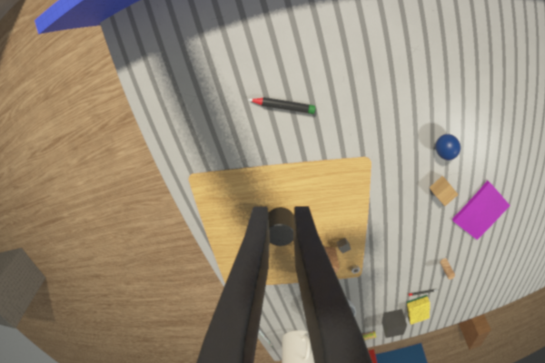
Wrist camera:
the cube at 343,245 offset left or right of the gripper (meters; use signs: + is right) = 0.115
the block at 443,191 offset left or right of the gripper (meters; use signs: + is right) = 0.274
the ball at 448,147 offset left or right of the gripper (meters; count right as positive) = 0.254
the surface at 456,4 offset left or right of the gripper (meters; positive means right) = 0.254
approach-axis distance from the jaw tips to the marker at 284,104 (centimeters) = 27.1
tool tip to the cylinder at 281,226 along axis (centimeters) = 23.9
